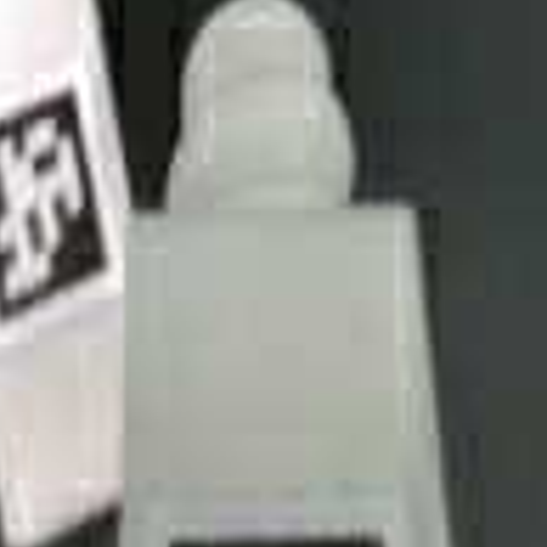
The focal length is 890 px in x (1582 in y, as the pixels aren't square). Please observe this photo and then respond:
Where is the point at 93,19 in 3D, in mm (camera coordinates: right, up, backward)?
(-32, 25, -158)

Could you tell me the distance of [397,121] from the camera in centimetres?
20.1

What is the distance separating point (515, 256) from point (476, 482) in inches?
1.20

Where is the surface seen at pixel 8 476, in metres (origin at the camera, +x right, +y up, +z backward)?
(-0.044, -0.019, -0.145)

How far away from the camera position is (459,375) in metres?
0.198

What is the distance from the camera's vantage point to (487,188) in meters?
0.204

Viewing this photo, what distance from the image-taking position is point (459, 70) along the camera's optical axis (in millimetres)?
206

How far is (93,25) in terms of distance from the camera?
15.8 centimetres

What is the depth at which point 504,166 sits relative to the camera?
8.11 inches

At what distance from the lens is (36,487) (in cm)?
14.5

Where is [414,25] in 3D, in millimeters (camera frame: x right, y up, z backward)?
(31, 31, -205)

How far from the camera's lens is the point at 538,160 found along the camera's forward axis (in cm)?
20.8

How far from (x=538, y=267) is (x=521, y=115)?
0.020m

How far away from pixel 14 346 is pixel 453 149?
103 mm

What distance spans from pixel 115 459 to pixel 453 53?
99mm

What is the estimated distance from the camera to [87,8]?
158 millimetres

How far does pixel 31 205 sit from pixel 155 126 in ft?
0.141
